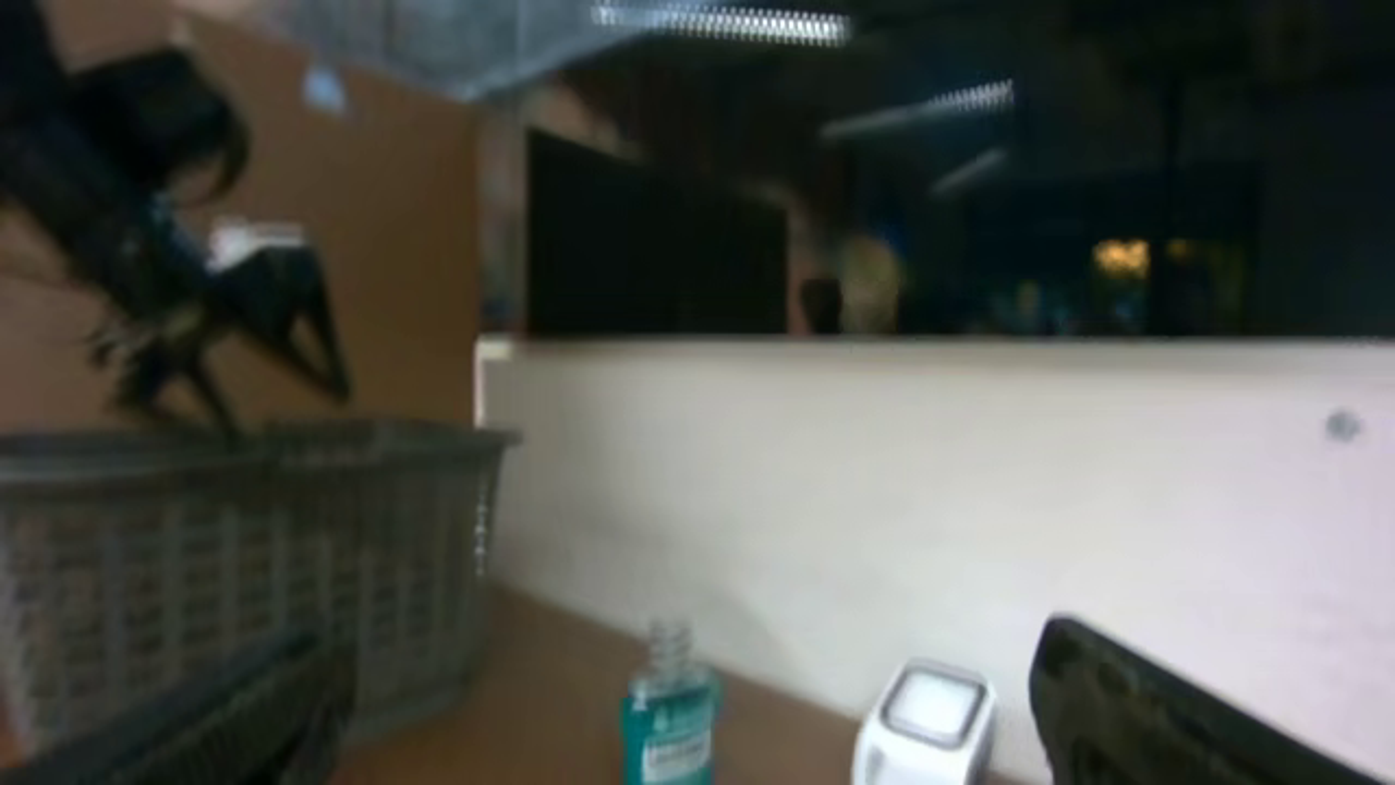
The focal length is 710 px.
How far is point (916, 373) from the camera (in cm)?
68.9
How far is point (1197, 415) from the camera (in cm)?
54.3
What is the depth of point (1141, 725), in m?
0.072
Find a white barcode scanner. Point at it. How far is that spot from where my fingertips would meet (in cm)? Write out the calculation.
Where the fingertips would meet: pixel (689, 650), depth ≈ 9.5 cm
White barcode scanner: pixel (927, 729), depth ≈ 57.8 cm
Forward = object depth - fingertip depth = 57.8 - 9.5 = 48.3 cm
Right of the fingertips ≈ 19.4 cm
Down from the fingertips ≈ 24.4 cm
Distance = √(forward² + right² + down²) = √(48.3² + 19.4² + 24.4²) = 57.5 cm
